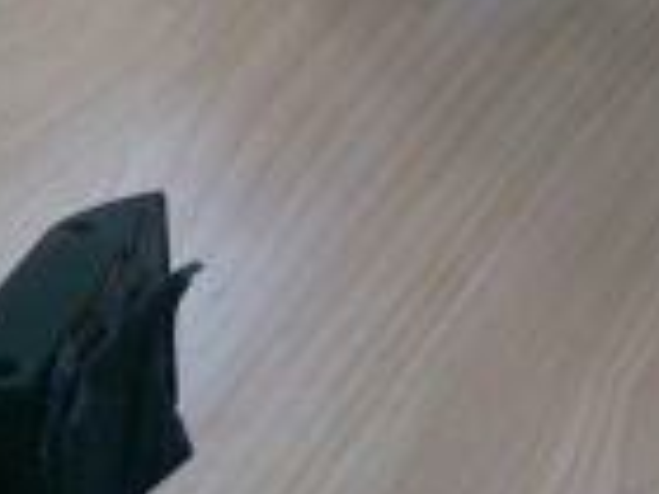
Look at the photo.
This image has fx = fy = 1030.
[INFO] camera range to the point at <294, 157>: 9.3 inches
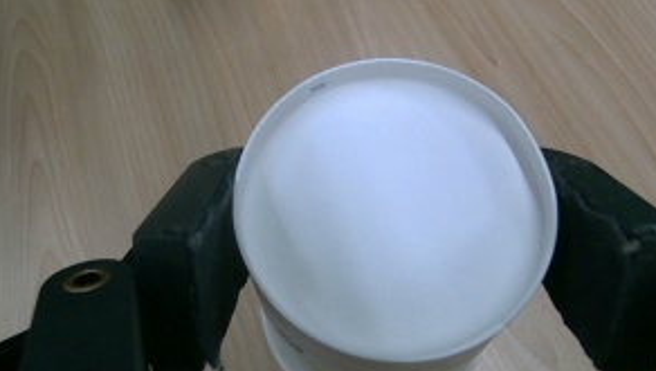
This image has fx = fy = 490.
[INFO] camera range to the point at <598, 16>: 12.2 inches
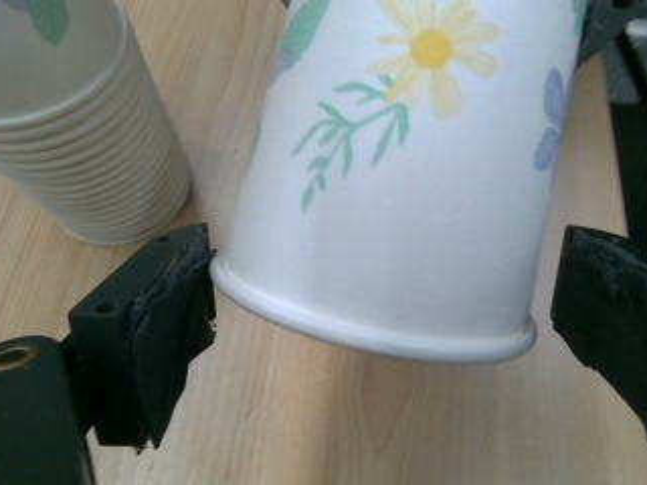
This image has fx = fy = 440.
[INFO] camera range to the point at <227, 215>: 9.1 inches
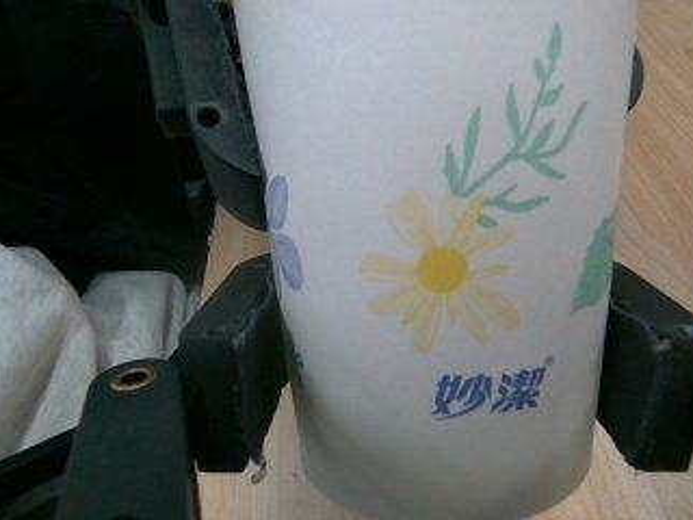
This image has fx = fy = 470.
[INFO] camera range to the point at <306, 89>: 2.3 inches
